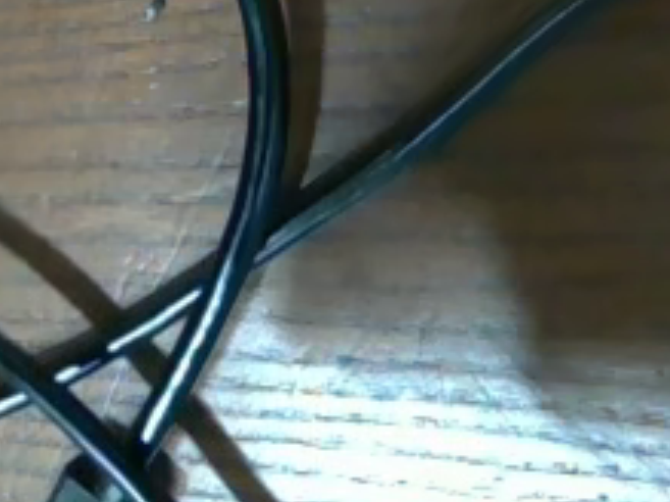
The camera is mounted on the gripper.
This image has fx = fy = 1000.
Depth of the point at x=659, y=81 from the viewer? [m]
Roughly 0.110 m.
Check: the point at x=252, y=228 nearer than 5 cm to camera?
No.
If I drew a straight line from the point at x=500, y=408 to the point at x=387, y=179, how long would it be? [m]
I'd say 0.031 m.
